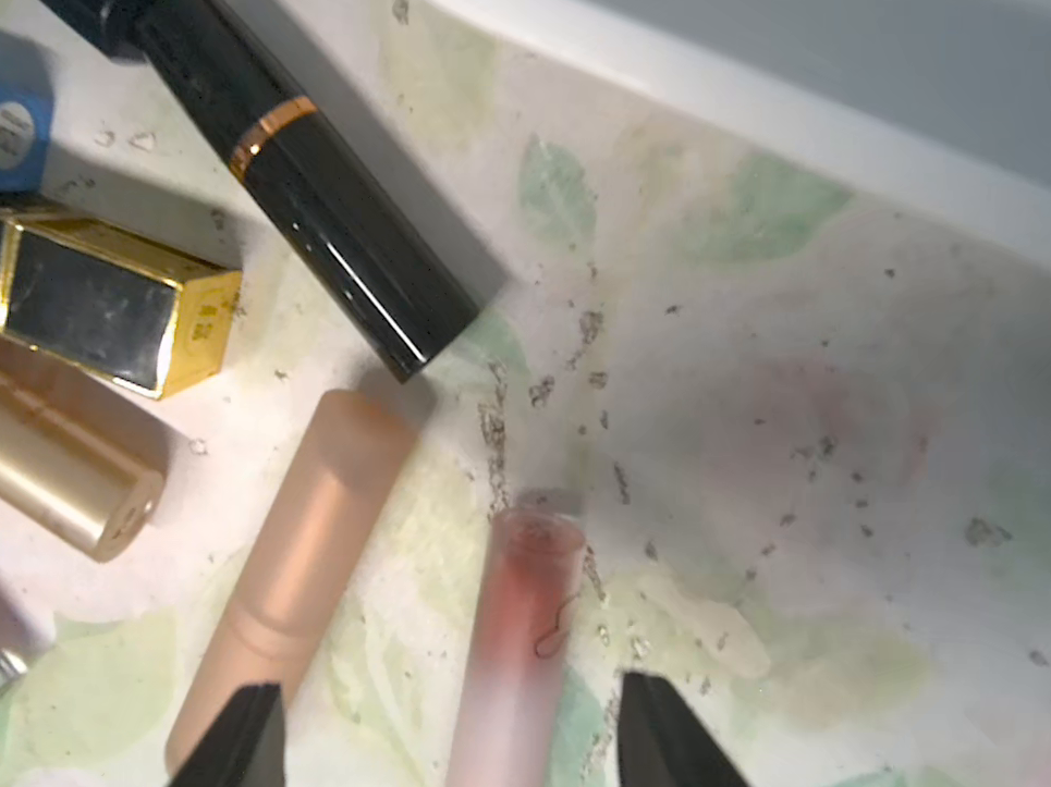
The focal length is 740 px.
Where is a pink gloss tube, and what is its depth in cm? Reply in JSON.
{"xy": [508, 667], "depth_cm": 13.6}
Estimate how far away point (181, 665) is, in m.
0.172
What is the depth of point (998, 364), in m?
0.129
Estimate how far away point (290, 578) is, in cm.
14.3
